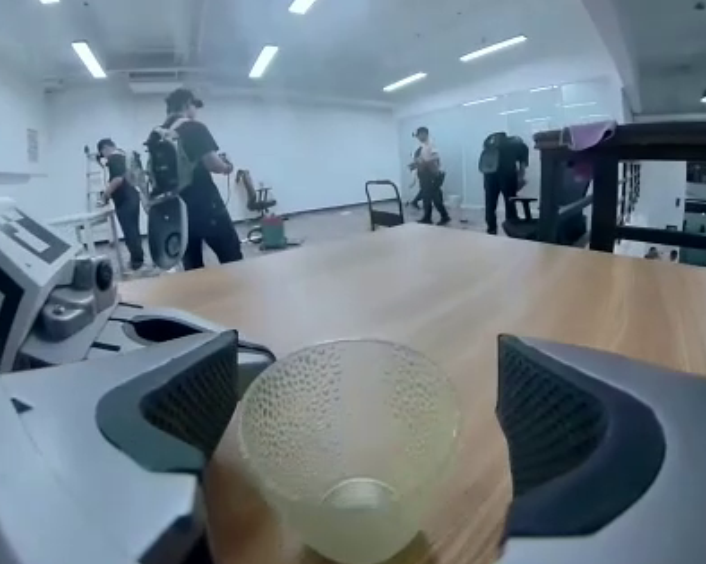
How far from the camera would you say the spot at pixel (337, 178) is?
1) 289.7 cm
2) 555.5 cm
2
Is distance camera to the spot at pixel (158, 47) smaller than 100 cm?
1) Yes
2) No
2
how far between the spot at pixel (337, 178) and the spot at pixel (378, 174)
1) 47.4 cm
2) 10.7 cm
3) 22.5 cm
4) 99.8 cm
4
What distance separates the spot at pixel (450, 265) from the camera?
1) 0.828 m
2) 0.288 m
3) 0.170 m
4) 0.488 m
4
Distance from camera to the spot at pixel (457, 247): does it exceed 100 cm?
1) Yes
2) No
2
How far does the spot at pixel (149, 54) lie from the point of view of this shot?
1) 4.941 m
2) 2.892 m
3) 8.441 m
2
